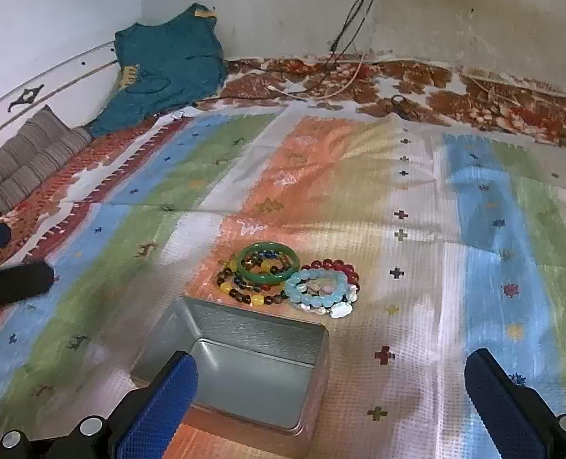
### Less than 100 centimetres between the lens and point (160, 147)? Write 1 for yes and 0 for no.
1

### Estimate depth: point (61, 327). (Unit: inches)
13.5

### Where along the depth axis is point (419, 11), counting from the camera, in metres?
0.803

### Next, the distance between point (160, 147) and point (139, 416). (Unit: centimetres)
72.0

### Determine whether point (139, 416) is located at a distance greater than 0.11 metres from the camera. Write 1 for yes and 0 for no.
0

